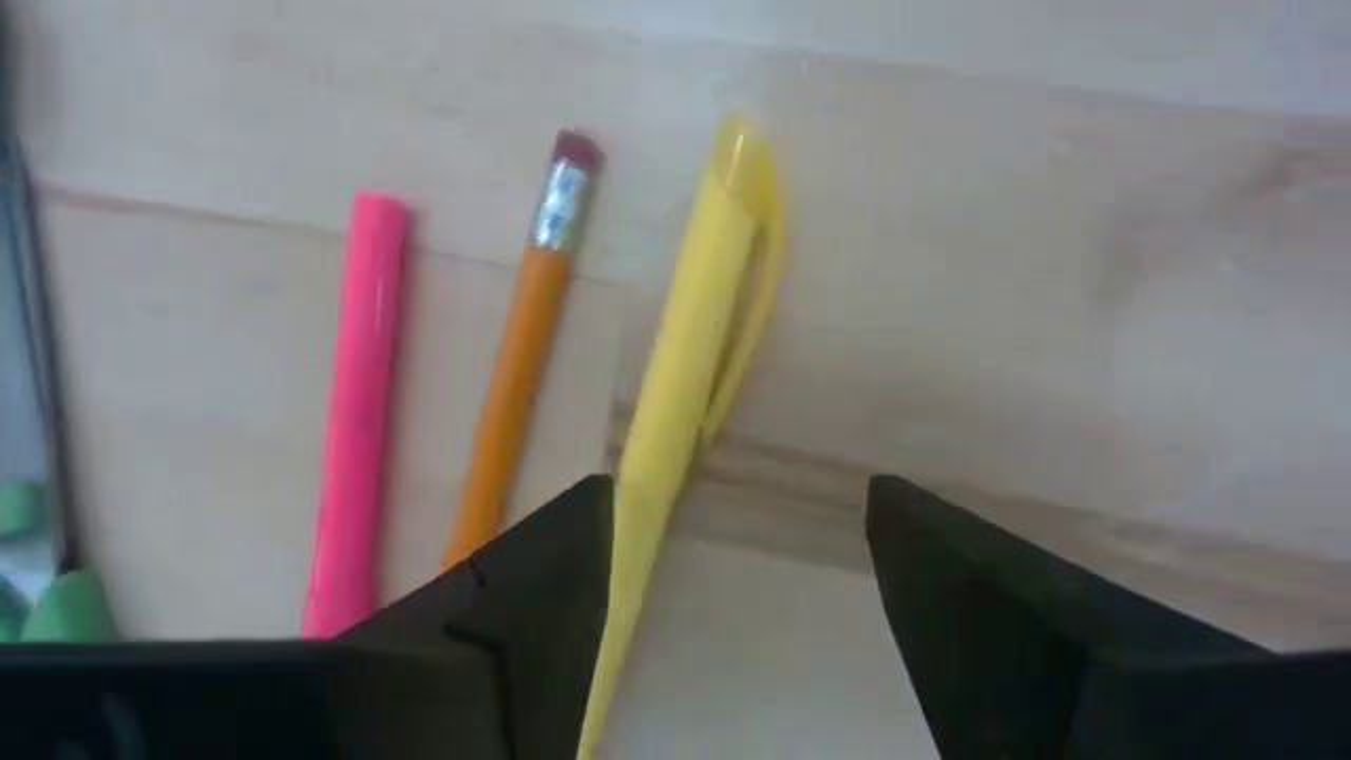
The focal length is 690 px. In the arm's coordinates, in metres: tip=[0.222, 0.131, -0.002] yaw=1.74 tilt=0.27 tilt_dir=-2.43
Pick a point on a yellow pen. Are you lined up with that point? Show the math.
Yellow pen: at (687, 402)
Where the gripper would land: (745, 471)
Error right in the picture ≈ -0.011 m
Error up in the picture ≈ 0.013 m
Picture right, in the arm's axes = (cos(yaw), sin(yaw)) = (cos(1.74), sin(1.74)) = (-0.168, 0.986)
Picture up, in the arm's axes = (-sin(yaw), cos(yaw)) = (-0.986, -0.168)
Move = error right * picture right + error up * picture up = -0.011 * (-0.168, 0.986) + 0.013 * (-0.986, -0.168) = (-0.011, -0.013) m
New position = tip + move = (0.222, 0.131) + (-0.011, -0.013) = (0.211, 0.118) m
Distance to move = sqrt((-0.011)^2 + (-0.013)^2) = 0.017 m
Lined up (within 0.02 m)? 0.017 < 0.02, so yes
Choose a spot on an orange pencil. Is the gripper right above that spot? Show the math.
Orange pencil: at (518, 338)
Where the gripper would land: (745, 471)
Error right in the picture ≈ -0.042 m
Error up in the picture ≈ 0.025 m
Picture right, in the arm's axes = (cos(yaw), sin(yaw)) = (cos(1.74), sin(1.74)) = (-0.168, 0.986)
Picture up, in the arm's axes = (-sin(yaw), cos(yaw)) = (-0.986, -0.168)
Move = error right * picture right + error up * picture up = -0.042 * (-0.168, 0.986) + 0.025 * (-0.986, -0.168) = (-0.018, -0.046) m
New position = tip + move = (0.222, 0.131) + (-0.018, -0.046) = (0.204, 0.085) m
Distance to move = sqrt((-0.018)^2 + (-0.046)^2) = 0.049 m
Lined up (within 0.02 m)? 0.049 >= 0.02, so no
